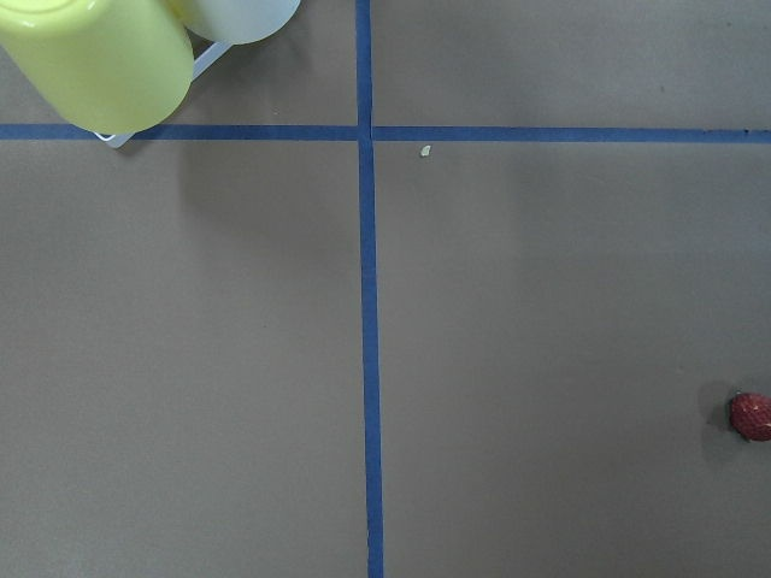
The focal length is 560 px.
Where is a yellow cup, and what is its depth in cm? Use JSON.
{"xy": [109, 60], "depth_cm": 22.1}
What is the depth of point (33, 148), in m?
0.343
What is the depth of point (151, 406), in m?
0.339
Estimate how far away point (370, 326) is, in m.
0.354
